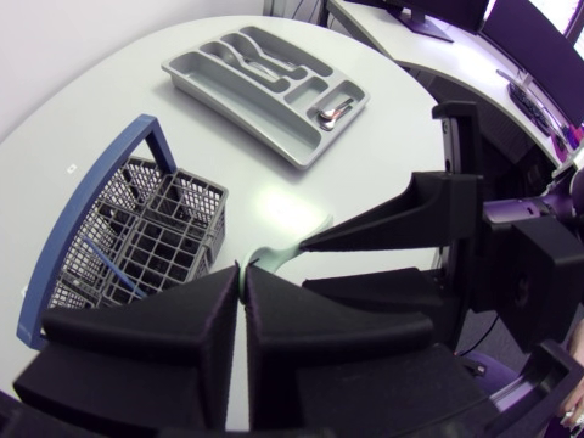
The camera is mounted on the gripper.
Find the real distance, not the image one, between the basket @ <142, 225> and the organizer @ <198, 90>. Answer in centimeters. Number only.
30.4
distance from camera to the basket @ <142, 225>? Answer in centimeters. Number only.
24.6
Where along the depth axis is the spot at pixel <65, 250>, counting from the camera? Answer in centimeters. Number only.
13.1
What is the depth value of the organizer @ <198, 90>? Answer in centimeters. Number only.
43.3
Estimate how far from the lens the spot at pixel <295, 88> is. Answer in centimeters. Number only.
48.7
